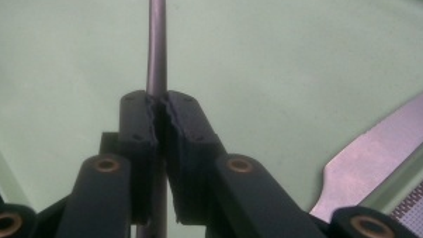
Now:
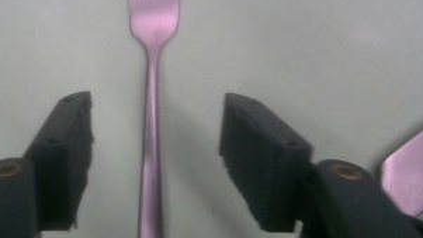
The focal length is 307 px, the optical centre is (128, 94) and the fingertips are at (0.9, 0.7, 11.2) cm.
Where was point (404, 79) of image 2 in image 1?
[336, 106]
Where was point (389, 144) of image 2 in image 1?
[330, 154]
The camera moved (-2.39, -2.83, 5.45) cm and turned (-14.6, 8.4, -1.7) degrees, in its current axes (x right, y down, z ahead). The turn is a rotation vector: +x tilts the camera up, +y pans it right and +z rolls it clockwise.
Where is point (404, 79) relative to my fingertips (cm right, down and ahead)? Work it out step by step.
Same point in image 1: (336, 106)
Lens distortion: small
Without the rotation = (336, 106) rotated by (14.6, -8.4, 1.7) degrees = (280, 34)
Shift in x = 280 - 404 = -124 px
Pixels from centre = 280 - 128 = 152 px
Depth = (focal length · move right - pixels from centre · move ahead) / shift = (307 · (-2.39) - 152 · 5.45) / (-124) = (-733.73 - 828.4) / (-124) = -1562.13 / (-124) = 12.6 cm
Right of the camera = (x - centre x) · depth / focal length = (404 - 128) · 12.6 / 307 = 11.3 cm
Down from the camera = (y - centre y) · depth / focal length = (79 - 94) · 12.6 / 307 = -0.6 cm
Offset = (right, down, depth) - fingertips = (11.3, -0.6, 12.6) - (0.9, 0.7, 11.2) = (10.4, -1.3, 1.4) cm
Between the fingers? no
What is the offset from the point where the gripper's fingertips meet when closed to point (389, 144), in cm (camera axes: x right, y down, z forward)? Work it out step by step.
Same point in image 1: (330, 154)
Lens distortion: small
Without the rotation = (330, 154) rotated by (14.6, -8.4, 1.7) degrees = (267, 78)
Shift in x = 267 - 389 = -122 px
Pixels from centre = 267 - 128 = 139 px
Depth = (focal length · move right - pixels from centre · move ahead) / shift = (307 · (-2.39) - 139 · 5.45) / (-122) = (-733.73 - 757.55) / (-122) = -1491.28 / (-122) = 12.2 cm
Right of the camera = (x - centre x) · depth / focal length = (389 - 128) · 12.2 / 307 = 10.4 cm
Down from the camera = (y - centre y) · depth / focal length = (144 - 94) · 12.2 / 307 = 2.0 cm
Offset = (right, down, depth) - fingertips = (10.4, 2.0, 12.2) - (0.9, 0.7, 11.2) = (9.5, 1.3, 1.0) cm
Between the fingers? no
